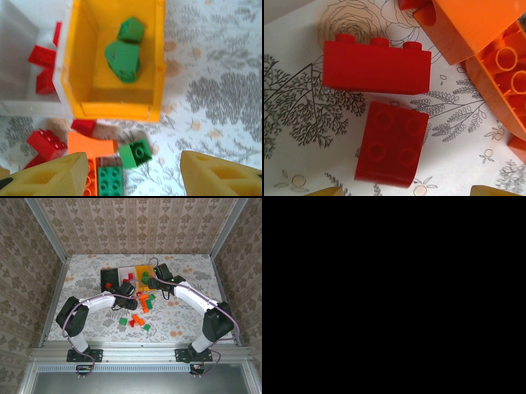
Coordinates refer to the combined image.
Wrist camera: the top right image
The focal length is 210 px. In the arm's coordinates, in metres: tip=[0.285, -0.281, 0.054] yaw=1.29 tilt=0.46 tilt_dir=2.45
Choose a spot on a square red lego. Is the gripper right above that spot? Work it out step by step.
Square red lego: pixel (391, 143)
Where the gripper would land: (401, 182)
Error right in the picture ≈ -0.005 m
Error up in the picture ≈ 0.021 m
Picture right, in the arm's axes = (cos(yaw), sin(yaw)) = (cos(1.29), sin(1.29)) = (0.277, 0.961)
Picture up, in the arm's axes = (-sin(yaw), cos(yaw)) = (-0.961, 0.277)
Move = error right × picture right + error up × picture up = -0.005 × (0.277, 0.961) + 0.021 × (-0.961, 0.277) = (-0.022, 0.001) m
Goal = tip + move = (0.285, -0.281) + (-0.022, 0.001) = (0.263, -0.280) m
Length of the move = √((-0.022)² + 0.001²) = 0.022 m
Lined up (within 0.02 m)? 0.022 ≥ 0.02, so no
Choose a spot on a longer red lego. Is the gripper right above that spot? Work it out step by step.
Longer red lego: pixel (376, 67)
Where the gripper would land: (401, 182)
Error right in the picture ≈ -0.013 m
Error up in the picture ≈ 0.058 m
Picture right, in the arm's axes = (cos(yaw), sin(yaw)) = (cos(1.29), sin(1.29)) = (0.277, 0.961)
Picture up, in the arm's axes = (-sin(yaw), cos(yaw)) = (-0.961, 0.277)
Move = error right × picture right + error up × picture up = -0.013 × (0.277, 0.961) + 0.058 × (-0.961, 0.277) = (-0.059, 0.004) m
Goal = tip + move = (0.285, -0.281) + (-0.059, 0.004) = (0.226, -0.277) m
Length of the move = √((-0.059)² + 0.004²) = 0.059 m
Lined up (within 0.02 m)? 0.059 ≥ 0.02, so no
